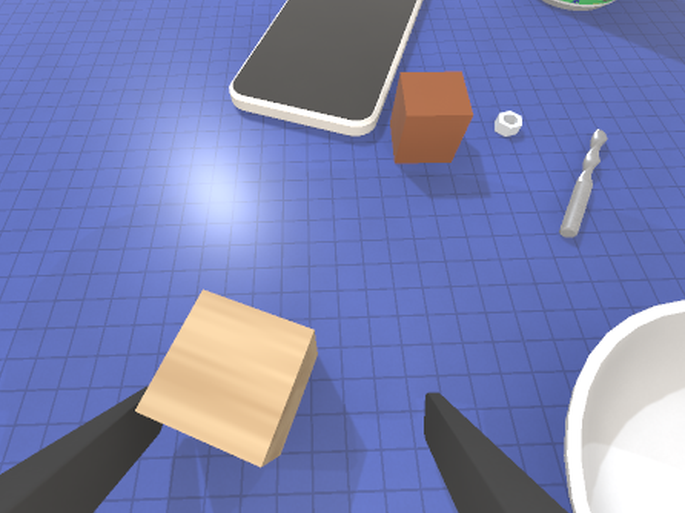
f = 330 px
Which one is less far from the gripper tips: the cube located at (x=232, y=378) or the nut located at (x=507, y=120)?
The cube
fingertips to the cube located at (x=429, y=117) under 7 cm? Return a boolean.
False
Would a 20 cm advance of the TCP along its approach vector fall short of the phone located at (x=332, y=51)? Return a boolean.
False
How far must the jaws travel forward to reach the level of pixel (x=400, y=274)? Roughly is fine.
3 cm
Approach-axis distance from fingertips to the drill bit located at (x=582, y=188), please. Roughly is fine.
5 cm
If I'm the end effector, what's the offset to pixel (x=341, y=208) from my fingertips? Roughly is fine.
Right 1 cm, then up 6 cm, then forward 5 cm
